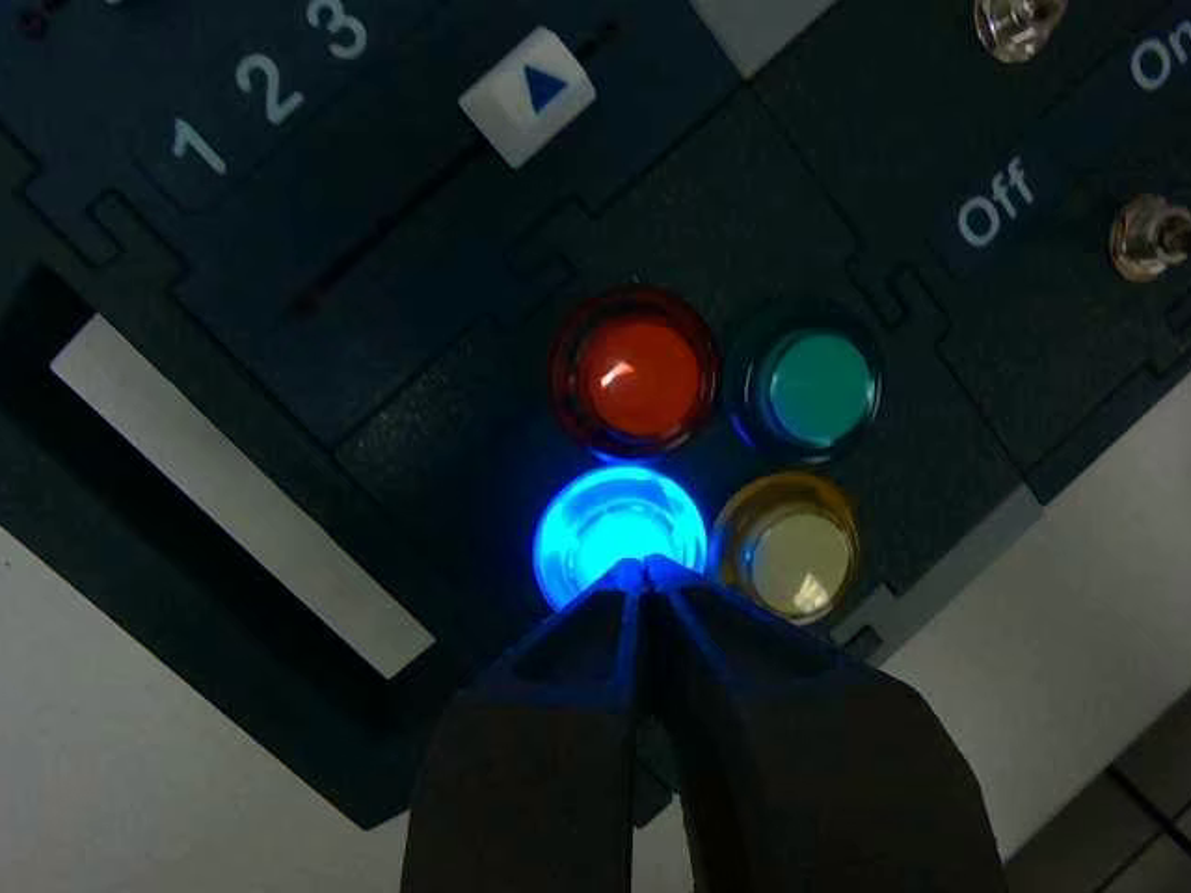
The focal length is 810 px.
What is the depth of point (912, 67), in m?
0.15
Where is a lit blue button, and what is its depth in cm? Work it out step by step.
Location: (616, 527)
Edges: (533, 550), (696, 506)
Span in pixels = sqrt((696 - 533)^2 + (550 - 506)^2) = 169 px
Actual span: about 3.1 cm
Depth = focal length * actual span / span in pixels = 810 * 3.1 / 169 = 14.9 cm
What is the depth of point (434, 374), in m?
0.14
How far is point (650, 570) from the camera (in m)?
0.13
